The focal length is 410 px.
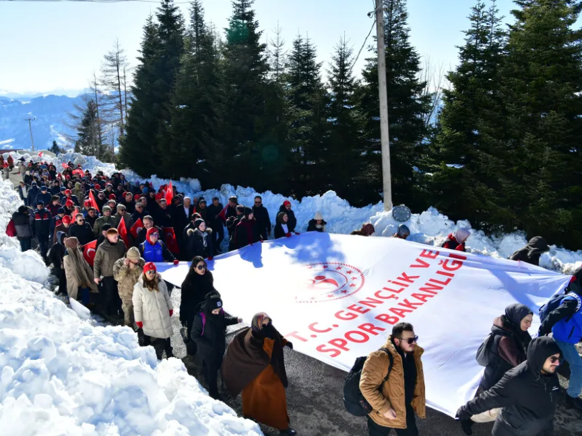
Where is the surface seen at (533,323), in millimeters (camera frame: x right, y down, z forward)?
(3292, 1434, 5593)

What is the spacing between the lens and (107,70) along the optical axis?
41515 millimetres

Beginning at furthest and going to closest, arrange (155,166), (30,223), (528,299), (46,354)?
1. (155,166)
2. (30,223)
3. (528,299)
4. (46,354)

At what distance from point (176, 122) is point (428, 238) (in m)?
14.2

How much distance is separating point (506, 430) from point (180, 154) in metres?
19.4

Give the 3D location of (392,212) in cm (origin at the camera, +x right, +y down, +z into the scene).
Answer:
(305, -17, 1238)

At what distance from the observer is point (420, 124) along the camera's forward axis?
16.9 metres

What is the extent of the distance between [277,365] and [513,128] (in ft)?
31.9

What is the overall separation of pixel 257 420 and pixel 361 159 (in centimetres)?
1356

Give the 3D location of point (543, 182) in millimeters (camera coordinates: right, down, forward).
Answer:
(6314, -885, 10318)

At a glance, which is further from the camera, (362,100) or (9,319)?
(362,100)

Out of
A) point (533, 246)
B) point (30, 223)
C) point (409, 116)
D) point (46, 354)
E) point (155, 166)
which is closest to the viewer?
point (46, 354)

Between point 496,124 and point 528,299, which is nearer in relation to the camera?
point 528,299

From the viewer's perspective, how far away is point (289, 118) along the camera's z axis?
57.2ft

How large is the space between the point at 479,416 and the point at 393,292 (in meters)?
2.50

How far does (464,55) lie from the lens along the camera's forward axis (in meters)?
13.8

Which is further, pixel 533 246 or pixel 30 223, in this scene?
pixel 30 223

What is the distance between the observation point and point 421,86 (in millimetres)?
16517

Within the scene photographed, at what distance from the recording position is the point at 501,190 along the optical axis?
1155cm

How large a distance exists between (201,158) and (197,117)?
2053 mm

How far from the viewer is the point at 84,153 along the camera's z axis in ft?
175

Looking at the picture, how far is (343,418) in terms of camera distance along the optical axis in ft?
17.5

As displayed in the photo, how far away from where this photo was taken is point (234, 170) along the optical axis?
61.9ft
